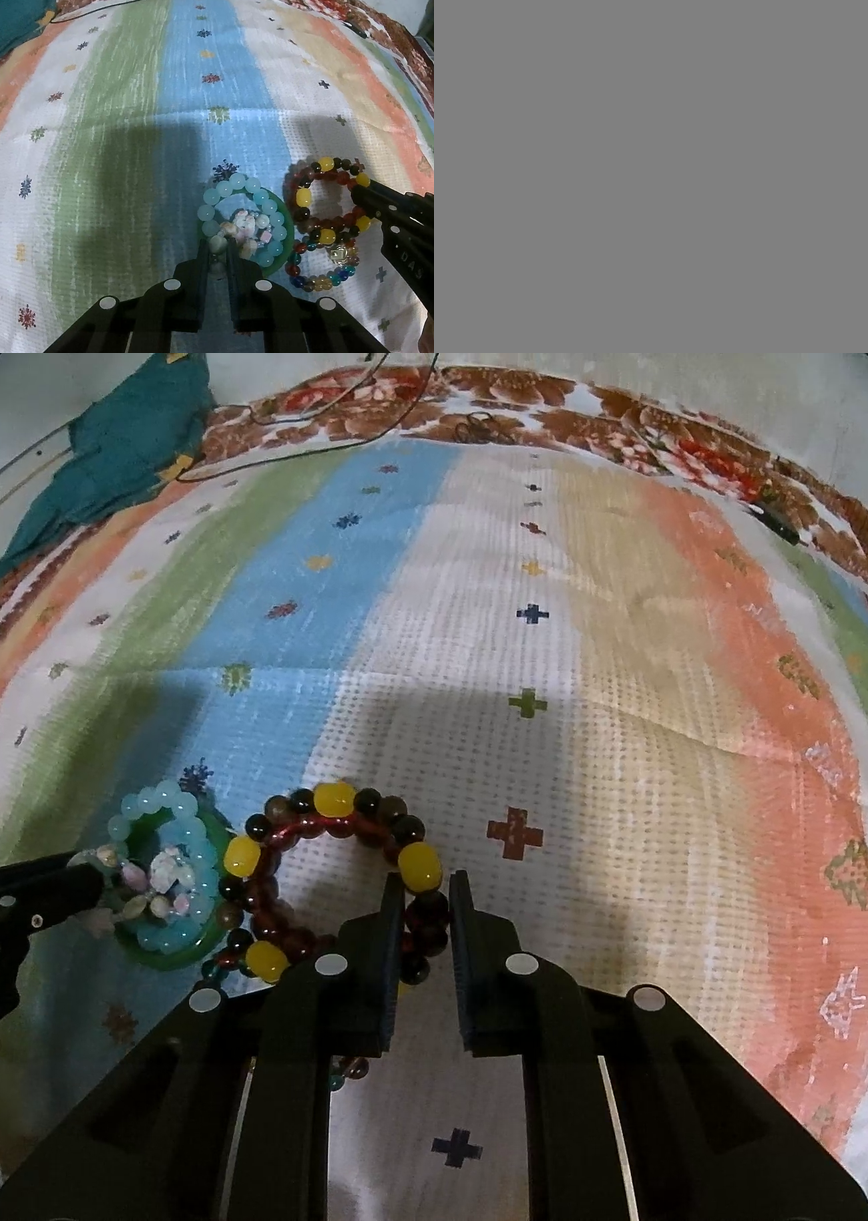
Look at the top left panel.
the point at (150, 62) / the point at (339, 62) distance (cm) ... 30.5
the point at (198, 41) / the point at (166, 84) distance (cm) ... 10.2
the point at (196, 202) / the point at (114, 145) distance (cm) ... 8.7
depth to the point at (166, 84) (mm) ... 198
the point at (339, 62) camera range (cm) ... 27.9
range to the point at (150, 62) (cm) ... 21.1
